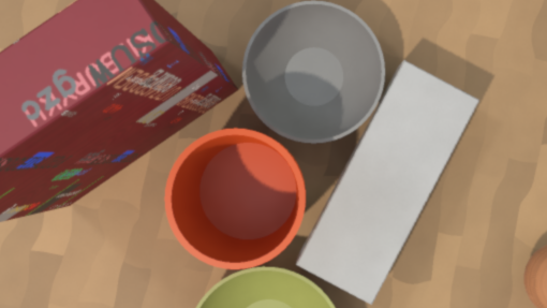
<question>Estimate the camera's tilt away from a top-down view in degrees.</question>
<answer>3</answer>
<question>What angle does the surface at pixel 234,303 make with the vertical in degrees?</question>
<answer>47</answer>
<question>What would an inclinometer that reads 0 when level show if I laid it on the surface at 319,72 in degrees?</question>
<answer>0</answer>
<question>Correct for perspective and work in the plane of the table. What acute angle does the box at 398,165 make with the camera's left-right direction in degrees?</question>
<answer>62</answer>
